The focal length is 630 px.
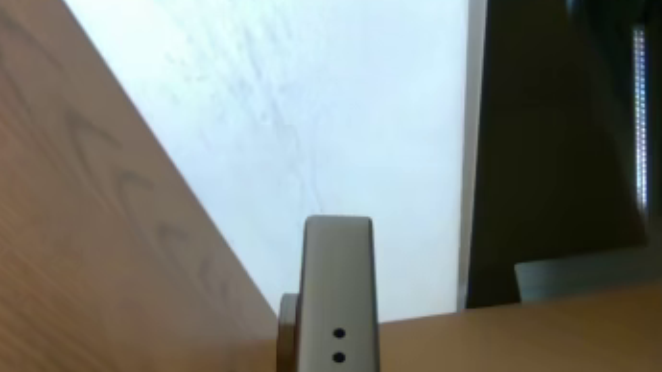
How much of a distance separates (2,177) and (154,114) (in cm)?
28.6

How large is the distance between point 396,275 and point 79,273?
703 mm

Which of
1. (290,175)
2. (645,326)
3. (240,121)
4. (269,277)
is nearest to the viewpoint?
(240,121)

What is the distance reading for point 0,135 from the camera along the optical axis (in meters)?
0.43

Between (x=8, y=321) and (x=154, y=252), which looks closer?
(x=8, y=321)

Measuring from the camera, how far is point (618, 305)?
1.23m

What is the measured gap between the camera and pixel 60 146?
0.51 metres

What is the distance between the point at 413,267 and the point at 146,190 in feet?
1.83

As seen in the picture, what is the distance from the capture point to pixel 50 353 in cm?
44.9

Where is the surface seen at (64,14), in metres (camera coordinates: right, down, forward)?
(-0.232, -0.149, 0.554)

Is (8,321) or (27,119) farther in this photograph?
(27,119)

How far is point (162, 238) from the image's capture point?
704mm

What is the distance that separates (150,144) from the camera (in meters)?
0.72

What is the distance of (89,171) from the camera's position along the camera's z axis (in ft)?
1.82

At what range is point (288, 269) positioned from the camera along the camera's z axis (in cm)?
107.4

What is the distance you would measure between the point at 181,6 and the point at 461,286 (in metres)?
0.81

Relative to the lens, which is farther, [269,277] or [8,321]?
[269,277]

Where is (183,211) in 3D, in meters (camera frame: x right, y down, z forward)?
(-0.185, 0.033, 0.787)

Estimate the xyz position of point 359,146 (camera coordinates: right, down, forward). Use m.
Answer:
(0.036, -0.048, 0.777)

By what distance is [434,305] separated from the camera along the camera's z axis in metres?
1.27

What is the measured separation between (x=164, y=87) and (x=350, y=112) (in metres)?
0.21

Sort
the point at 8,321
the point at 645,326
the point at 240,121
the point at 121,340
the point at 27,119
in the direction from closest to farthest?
the point at 8,321, the point at 27,119, the point at 121,340, the point at 240,121, the point at 645,326

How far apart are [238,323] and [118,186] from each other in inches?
16.57
